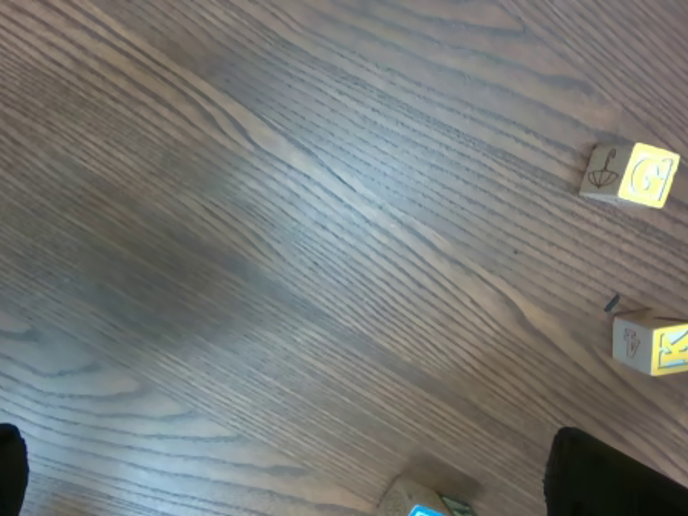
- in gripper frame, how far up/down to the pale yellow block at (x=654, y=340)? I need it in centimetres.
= down: 8.8
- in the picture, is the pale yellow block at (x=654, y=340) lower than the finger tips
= no
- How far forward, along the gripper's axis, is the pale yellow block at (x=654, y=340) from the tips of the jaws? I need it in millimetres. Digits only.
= 174
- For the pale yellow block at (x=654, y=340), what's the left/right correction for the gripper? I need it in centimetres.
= right: 22.0
